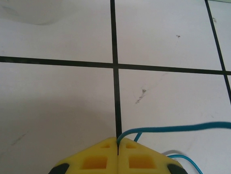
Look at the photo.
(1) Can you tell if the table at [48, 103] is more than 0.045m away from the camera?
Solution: Yes.
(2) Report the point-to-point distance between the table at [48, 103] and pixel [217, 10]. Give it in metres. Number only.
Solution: 0.181
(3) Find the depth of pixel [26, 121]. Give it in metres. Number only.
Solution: 0.091
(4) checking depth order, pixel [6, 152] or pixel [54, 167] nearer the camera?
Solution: pixel [54, 167]
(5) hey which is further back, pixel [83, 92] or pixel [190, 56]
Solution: pixel [190, 56]
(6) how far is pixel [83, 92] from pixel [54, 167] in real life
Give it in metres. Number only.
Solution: 0.050
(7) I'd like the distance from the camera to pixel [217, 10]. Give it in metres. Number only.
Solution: 0.161
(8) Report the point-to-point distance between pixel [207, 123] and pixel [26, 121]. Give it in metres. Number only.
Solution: 0.122
